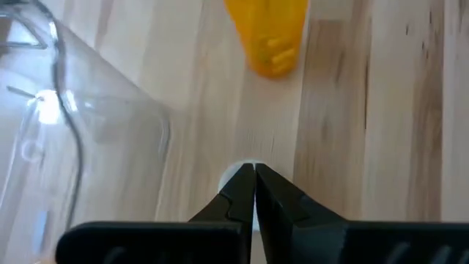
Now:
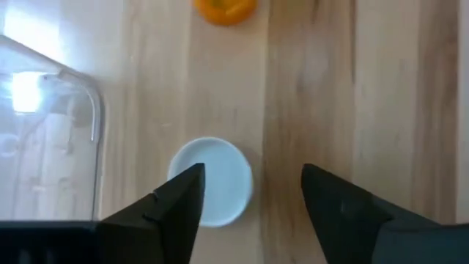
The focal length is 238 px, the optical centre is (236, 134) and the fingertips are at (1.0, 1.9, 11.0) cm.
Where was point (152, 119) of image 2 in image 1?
[207, 143]
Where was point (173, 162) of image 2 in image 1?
[222, 178]
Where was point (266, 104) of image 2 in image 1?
[297, 139]
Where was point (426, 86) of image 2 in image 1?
[418, 137]
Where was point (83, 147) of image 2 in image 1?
[149, 160]
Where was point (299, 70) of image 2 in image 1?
[324, 117]
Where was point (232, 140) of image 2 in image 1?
[270, 164]
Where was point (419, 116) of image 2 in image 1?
[413, 159]
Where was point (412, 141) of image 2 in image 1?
[407, 178]
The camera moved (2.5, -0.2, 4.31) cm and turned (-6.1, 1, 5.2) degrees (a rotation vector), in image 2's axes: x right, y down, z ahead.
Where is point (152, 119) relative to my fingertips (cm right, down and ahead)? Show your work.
In image 1: (207, 143)
Lens distortion: small
Corrected for the turn = (207, 143) rotated by (6.1, -1, -5.2) degrees = (203, 120)
Disparity in x = 203 − 152 = 51 px
Pixels from centre = 203 − 236 = -33 px
Depth = (focal length × move right − pixels from centre × move ahead) ÷ disparity = (238 × 2.5 − (-33) × 4.31) ÷ 51 = (595 − (-142.23)) ÷ 51 = 737.23 ÷ 51 = 14.5 cm
Right of the camera = (x − centre x) × depth ÷ focal length = (152 − 236) × 14.5 ÷ 238 = -5.1 cm
Down from the camera = (y − centre y) × depth ÷ focal length = (119 − 134) × 14.5 ÷ 238 = -0.9 cm
Offset = (right, down, depth) − fingertips = (-5.1, -0.9, 14.5) − (1.0, 1.9, 11.0) = (-6.1, -2.8, 3.5) cm
Between the fingers? no
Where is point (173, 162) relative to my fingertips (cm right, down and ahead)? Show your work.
In image 1: (222, 178)
Lens distortion: small
Corrected for the turn = (222, 178) rotated by (6.1, -1, -5.2) degrees = (221, 154)
Disparity in x = 221 − 173 = 48 px
Pixels from centre = 221 − 236 = -15 px
Depth = (focal length × move right − pixels from centre × move ahead) ÷ disparity = (238 × 2.5 − (-15) × 4.31) ÷ 48 = (595 − (-64.65)) ÷ 48 = 659.65 ÷ 48 = 13.7 cm
Right of the camera = (x − centre x) × depth ÷ focal length = (173 − 236) × 13.7 ÷ 238 = -3.6 cm
Down from the camera = (y − centre y) × depth ÷ focal length = (162 − 134) × 13.7 ÷ 238 = 1.6 cm
Offset = (right, down, depth) − fingertips = (-3.6, 1.6, 13.7) − (1.0, 1.9, 11.0) = (-4.6, -0.3, 2.7) cm
Between the fingers? no
